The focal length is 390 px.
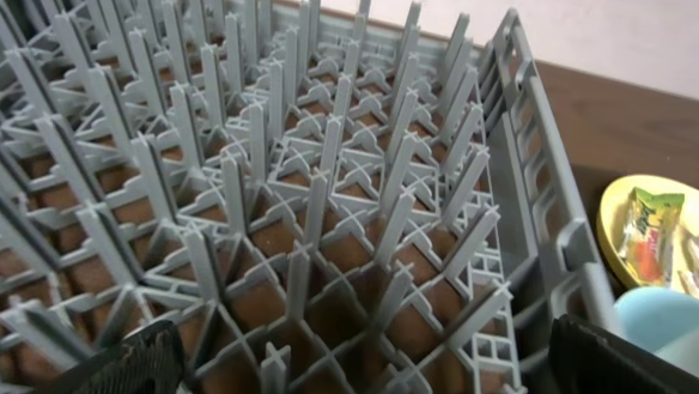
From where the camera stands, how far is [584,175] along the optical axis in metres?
0.406

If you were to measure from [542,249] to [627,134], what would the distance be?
335 mm

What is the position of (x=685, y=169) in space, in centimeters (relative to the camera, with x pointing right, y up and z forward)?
(40.7, 3.3, 45.3)

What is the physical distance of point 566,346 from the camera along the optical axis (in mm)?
81

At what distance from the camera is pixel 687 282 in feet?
1.078

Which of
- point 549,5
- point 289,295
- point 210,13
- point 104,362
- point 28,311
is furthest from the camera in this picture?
point 549,5

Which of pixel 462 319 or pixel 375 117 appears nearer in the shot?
pixel 462 319

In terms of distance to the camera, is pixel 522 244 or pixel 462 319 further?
pixel 522 244

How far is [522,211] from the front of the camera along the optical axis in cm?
29.4

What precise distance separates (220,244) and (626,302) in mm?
290

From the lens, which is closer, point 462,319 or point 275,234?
point 462,319

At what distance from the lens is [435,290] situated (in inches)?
11.59

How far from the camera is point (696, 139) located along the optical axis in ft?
1.646

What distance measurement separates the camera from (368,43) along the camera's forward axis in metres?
0.485

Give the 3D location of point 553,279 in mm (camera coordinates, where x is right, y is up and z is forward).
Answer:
(130, -52, 241)

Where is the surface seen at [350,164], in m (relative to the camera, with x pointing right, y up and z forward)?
(0.001, 0.029, 0.350)

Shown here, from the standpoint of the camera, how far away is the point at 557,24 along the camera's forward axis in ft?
1.744

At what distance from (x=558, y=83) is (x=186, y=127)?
497 millimetres

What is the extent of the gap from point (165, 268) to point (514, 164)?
0.920ft

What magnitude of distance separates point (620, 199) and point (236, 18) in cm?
39.6

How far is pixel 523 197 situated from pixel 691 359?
5.51 inches

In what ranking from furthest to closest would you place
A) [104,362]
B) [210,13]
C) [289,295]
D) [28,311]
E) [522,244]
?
1. [210,13]
2. [522,244]
3. [289,295]
4. [28,311]
5. [104,362]

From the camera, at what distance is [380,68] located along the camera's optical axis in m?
0.449
